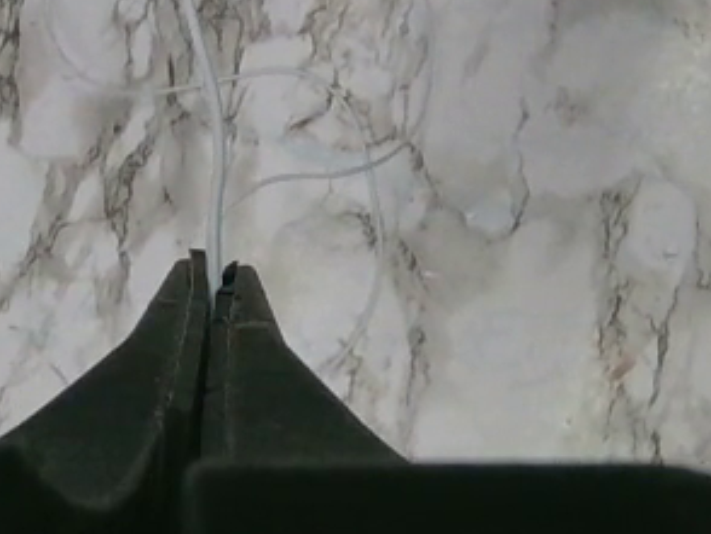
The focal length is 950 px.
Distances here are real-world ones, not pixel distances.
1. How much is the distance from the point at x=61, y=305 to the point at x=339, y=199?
Estimated: 125 millimetres.
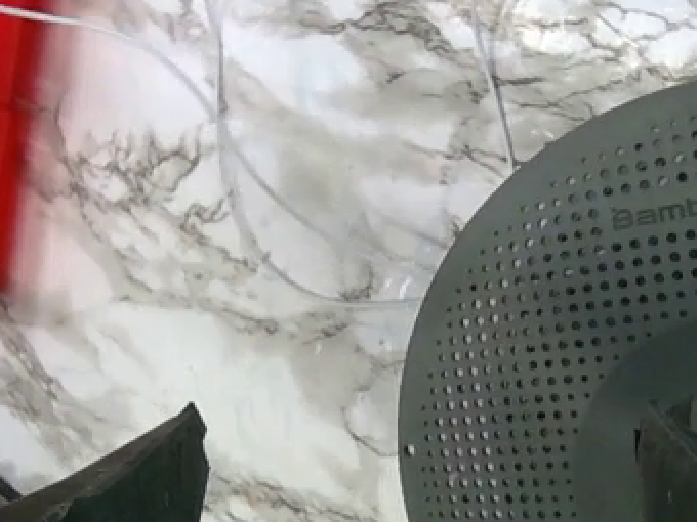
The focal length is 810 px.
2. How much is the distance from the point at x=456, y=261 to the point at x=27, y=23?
Estimated: 295 millimetres.
